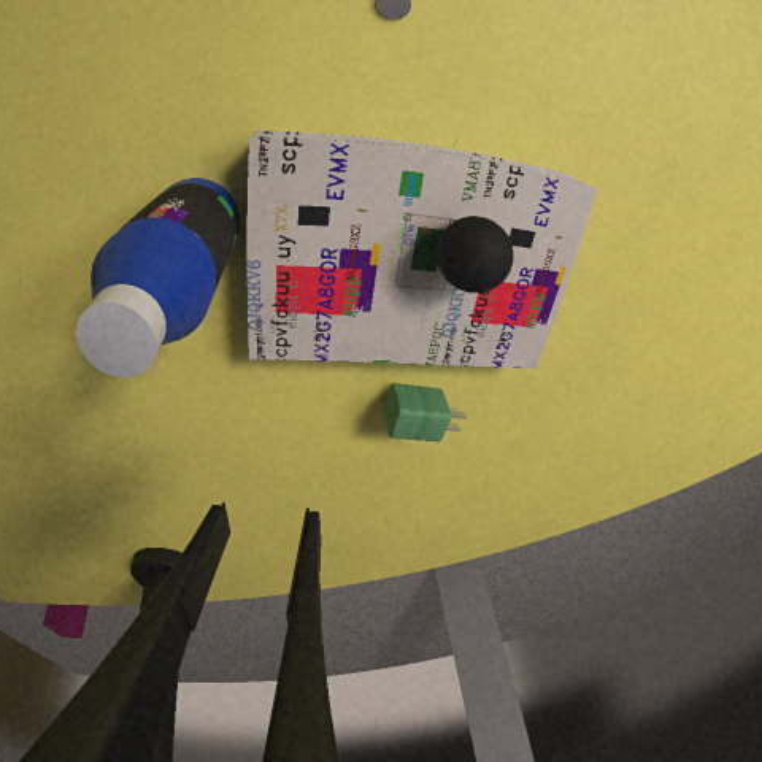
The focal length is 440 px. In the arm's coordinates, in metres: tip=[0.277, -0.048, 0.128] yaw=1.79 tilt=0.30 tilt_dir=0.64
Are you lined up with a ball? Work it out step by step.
Ball: pixel (475, 254)
Spot straight below the gripper: (280, 316)
Gap right in the image ~ 0.095 m
Gap up in the image ~ 0.049 m
Image right, in the arm's axes = (cos(yaw), sin(yaw)) = (cos(1.79), sin(1.79)) = (-0.217, 0.976)
Image up, in the arm's axes = (-sin(yaw), cos(yaw)) = (-0.976, -0.217)
Move = gap right * image right + gap up * image up = 0.095 * (-0.217, 0.976) + 0.049 * (-0.976, -0.217) = (-0.068, 0.082) m
Goal = tip + move = (0.277, -0.048) + (-0.068, 0.082) = (0.209, 0.034) m
Distance to move = sqrt((-0.068)**2 + 0.082**2) = 0.107 m
Lined up (within 0.02 m)? 0.107 >= 0.02, so no
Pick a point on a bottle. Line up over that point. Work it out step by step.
Bottle: pixel (157, 277)
Spot straight below the gripper: (280, 316)
Gap right in the image ~ -0.035 m
Gap up in the image ~ 0.064 m
Image right, in the arm's axes = (cos(yaw), sin(yaw)) = (cos(1.79), sin(1.79)) = (-0.217, 0.976)
Image up, in the arm's axes = (-sin(yaw), cos(yaw)) = (-0.976, -0.217)
Move = gap right * image right + gap up * image up = -0.035 * (-0.217, 0.976) + 0.064 * (-0.976, -0.217) = (-0.055, -0.048) m
Goal = tip + move = (0.277, -0.048) + (-0.055, -0.048) = (0.222, -0.096) m
Distance to move = sqrt((-0.055)**2 + (-0.048)**2) = 0.073 m
Lined up already (within 0.02 m)? 0.073 >= 0.02, so no
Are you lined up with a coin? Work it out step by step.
Coin: pixel (392, 8)
Spot straight below the gripper: (280, 316)
Gap right in the image ~ 0.064 m
Gap up in the image ~ 0.168 m
Image right, in the arm's axes = (cos(yaw), sin(yaw)) = (cos(1.79), sin(1.79)) = (-0.217, 0.976)
Image up, in the arm's axes = (-sin(yaw), cos(yaw)) = (-0.976, -0.217)
Move = gap right * image right + gap up * image up = 0.064 * (-0.217, 0.976) + 0.168 * (-0.976, -0.217) = (-0.178, 0.026) m
Goal = tip + move = (0.277, -0.048) + (-0.178, 0.026) = (0.099, -0.022) m
Distance to move = sqrt((-0.178)**2 + 0.026**2) = 0.180 m
Lined up (within 0.02 m)? 0.180 >= 0.02, so no
